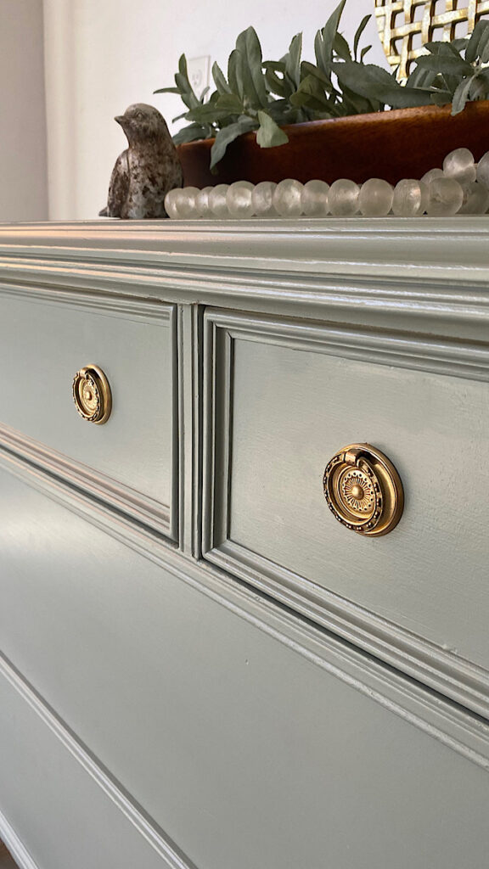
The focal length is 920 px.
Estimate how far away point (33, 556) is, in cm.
86.9
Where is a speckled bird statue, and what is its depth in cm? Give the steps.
Position in the image: (143, 167)
Opposite edges: (135, 219), (152, 106)
Apparent size = √((152 − 135)² + (219 − 106)²) = 114 px
Real size ≈ 9.5 cm
Depth = focal length × real size / apparent size = 920 × 9.5 / 114 = 76.7 cm
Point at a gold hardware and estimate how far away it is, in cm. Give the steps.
Position in the image: (363, 490)
Opposite edges: (344, 446), (384, 534)
Apparent size = √((384 − 344)² + (534 − 446)²) = 97 px
Real size ≈ 5.5 cm
Depth = focal length × real size / apparent size = 920 × 5.5 / 97 = 52.2 cm
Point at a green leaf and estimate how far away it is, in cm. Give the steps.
Position in the image: (379, 85)
Opposite edges: (334, 68), (427, 103)
Apparent size = √((427 − 334)² + (103 − 68)²) = 99 px
Real size ≈ 7.4 cm
Depth = focal length × real size / apparent size = 920 × 7.4 / 99 = 68.8 cm
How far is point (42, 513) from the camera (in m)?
0.85
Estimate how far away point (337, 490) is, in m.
0.54
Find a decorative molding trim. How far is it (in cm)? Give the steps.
Position in the image: (189, 427)
Opposite edges: (189, 305), (189, 553)
Apparent size = 553 − 305 = 248 px
Real size ≈ 17.3 cm
Depth = focal length × real size / apparent size = 920 × 17.3 / 248 = 64.2 cm
